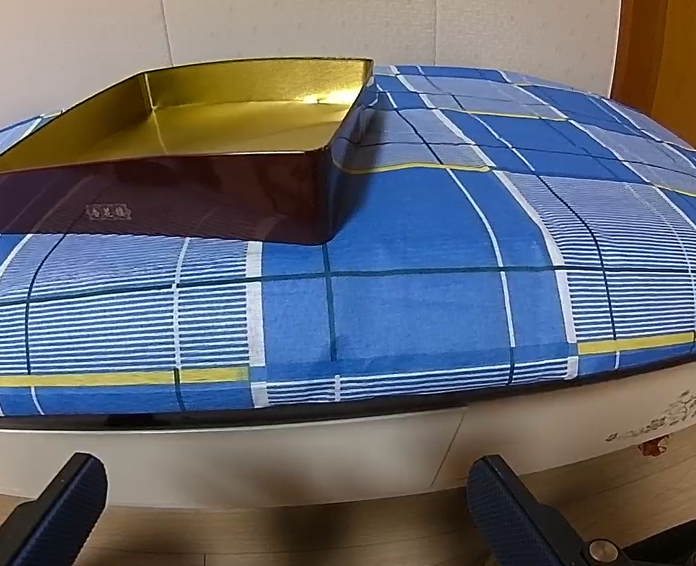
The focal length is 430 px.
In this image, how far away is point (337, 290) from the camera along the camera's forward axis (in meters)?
0.159

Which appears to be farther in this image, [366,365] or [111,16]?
[111,16]

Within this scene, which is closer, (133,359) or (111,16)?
(133,359)

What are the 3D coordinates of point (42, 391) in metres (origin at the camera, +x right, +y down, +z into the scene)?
(-0.128, 0.044, 0.144)

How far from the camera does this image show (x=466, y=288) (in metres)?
0.165

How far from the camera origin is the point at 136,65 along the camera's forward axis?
52.6 centimetres

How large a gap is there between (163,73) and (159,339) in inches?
13.37

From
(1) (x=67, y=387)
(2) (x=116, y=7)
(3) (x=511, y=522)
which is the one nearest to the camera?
(3) (x=511, y=522)

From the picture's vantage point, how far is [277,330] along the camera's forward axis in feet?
0.500

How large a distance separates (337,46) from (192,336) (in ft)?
1.804

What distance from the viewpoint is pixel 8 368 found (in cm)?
14.2

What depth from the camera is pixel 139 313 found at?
0.150 metres

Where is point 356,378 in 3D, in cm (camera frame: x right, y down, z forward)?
(0.3, 3.4, 15.4)

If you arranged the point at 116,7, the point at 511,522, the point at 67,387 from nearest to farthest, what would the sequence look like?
the point at 511,522, the point at 67,387, the point at 116,7

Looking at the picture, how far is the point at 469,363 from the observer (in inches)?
6.23

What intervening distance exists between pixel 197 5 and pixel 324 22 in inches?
7.09

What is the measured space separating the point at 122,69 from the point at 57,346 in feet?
1.834

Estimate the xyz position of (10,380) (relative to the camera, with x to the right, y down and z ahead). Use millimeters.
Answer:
(-146, 40, 142)

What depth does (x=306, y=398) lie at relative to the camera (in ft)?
0.501

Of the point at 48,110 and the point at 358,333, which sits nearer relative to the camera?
the point at 358,333

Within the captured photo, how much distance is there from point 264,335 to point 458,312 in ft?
0.240

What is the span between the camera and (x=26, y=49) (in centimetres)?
46.1

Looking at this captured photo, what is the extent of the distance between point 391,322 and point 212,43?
0.557m
